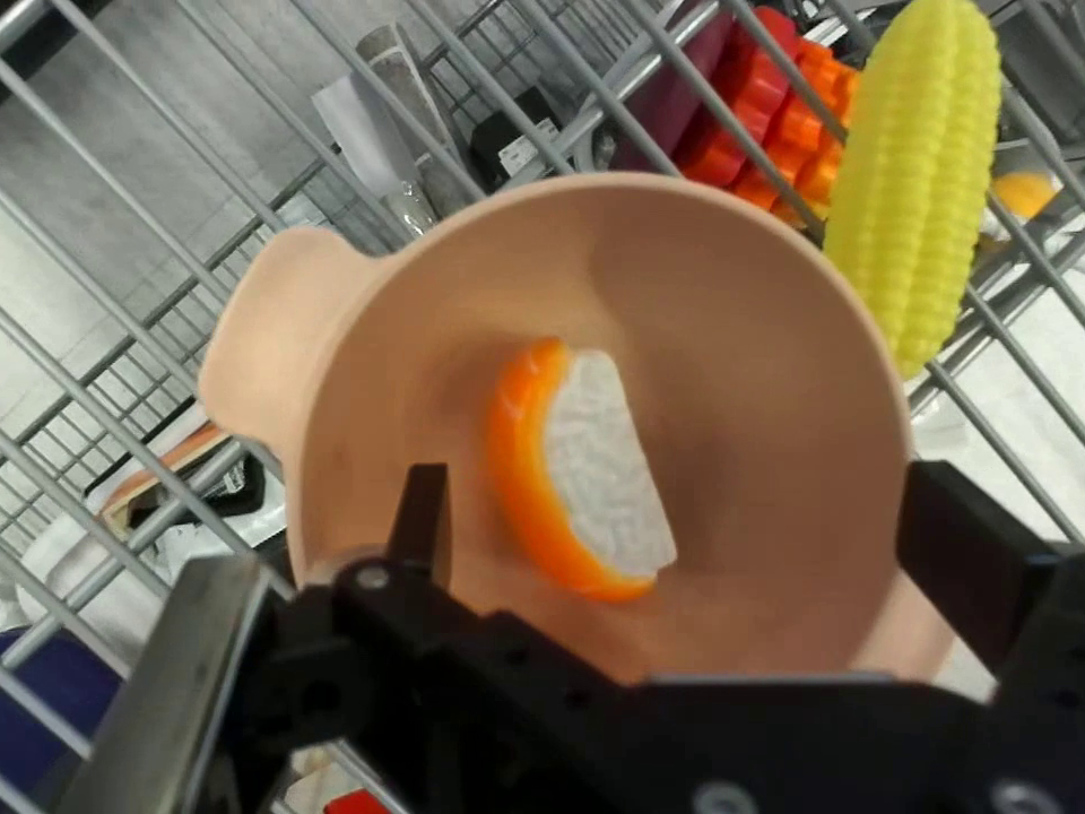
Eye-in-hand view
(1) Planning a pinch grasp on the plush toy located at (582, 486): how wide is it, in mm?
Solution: Probably around 36 mm.
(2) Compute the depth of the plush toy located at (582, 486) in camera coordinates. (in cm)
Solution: Roughly 19.3 cm.
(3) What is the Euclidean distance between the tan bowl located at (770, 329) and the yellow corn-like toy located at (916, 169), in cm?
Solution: They're about 5.2 cm apart.
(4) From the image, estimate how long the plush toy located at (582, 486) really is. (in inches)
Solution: 2.4 in or so.
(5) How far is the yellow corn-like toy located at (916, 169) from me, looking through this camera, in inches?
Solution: Depth: 7.4 in.
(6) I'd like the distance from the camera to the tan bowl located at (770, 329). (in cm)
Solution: Approximately 18.0 cm.
